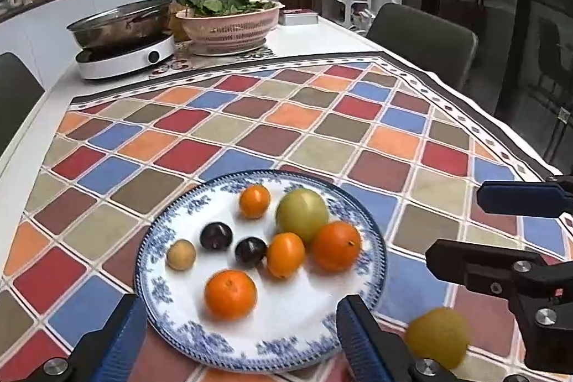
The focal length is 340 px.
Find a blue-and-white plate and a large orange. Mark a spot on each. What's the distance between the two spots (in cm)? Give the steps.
Blue-and-white plate: at (289, 332), depth: about 23.6 cm
Large orange: at (231, 292), depth: about 23.7 cm
Gap across the image: about 5.2 cm
Depth gap = 23.7 - 23.6 = 0.1 cm
Total distance = sqrt(gap across the image^2 + depth gap^2) = sqrt(5.2^2 + 0.1^2) = 5.2 cm
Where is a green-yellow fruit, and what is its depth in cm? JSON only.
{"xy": [439, 337], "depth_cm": 18.2}
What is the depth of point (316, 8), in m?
1.981
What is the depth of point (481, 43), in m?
1.205
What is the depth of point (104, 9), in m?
1.495
